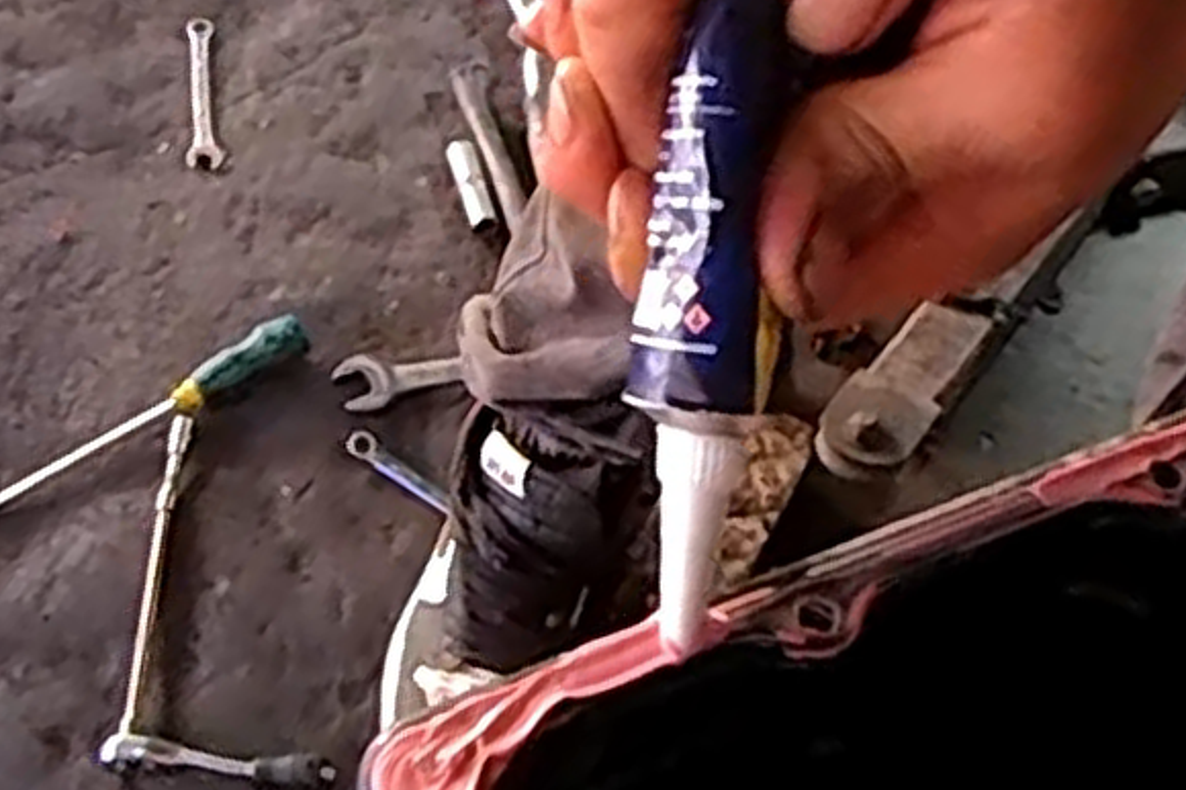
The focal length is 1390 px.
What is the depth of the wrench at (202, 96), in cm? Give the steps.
Edges: (204, 18), (204, 172)
Actual span across the line of sight ≈ 12.3 cm
Apparent span = 172 - 18 = 154 px
Depth = focal length · actual span / apparent span = 1390 · 12.3 / 154 = 111.0 cm
